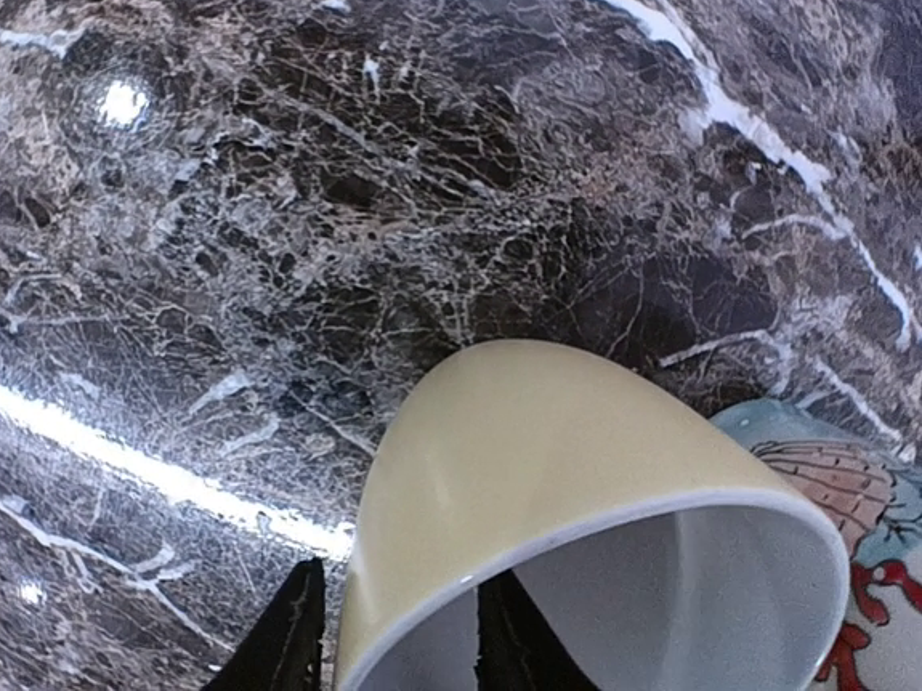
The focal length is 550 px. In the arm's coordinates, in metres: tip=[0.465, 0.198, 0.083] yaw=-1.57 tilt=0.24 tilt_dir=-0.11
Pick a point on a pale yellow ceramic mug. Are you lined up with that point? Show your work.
Pale yellow ceramic mug: pixel (576, 483)
Where the gripper would land: (397, 438)
Offset right in the picture ≈ 0.020 m
Offset up in the picture ≈ 0.038 m (measured in the arm's xy plane; from this camera angle, the point appears below the landing spot)
Picture right, in the arm's axes = (cos(yaw), sin(yaw)) = (cos(-1.57), sin(-1.57)) = (0.001, -1.000)
Picture up, in the arm's axes = (-sin(yaw), cos(yaw)) = (1.000, 0.001)
Move = offset right * picture right + offset up * picture up = 0.020 * (0.001, -1.000) + 0.038 * (1.000, 0.001) = (0.038, -0.020) m
Goal = tip + move = (0.465, 0.198) + (0.038, -0.020) = (0.503, 0.178) m
Length of the move = sqrt(0.038^2 + (-0.020)^2) = 0.043 m
Lined up (within 0.02 m)? 0.043 >= 0.02, so no
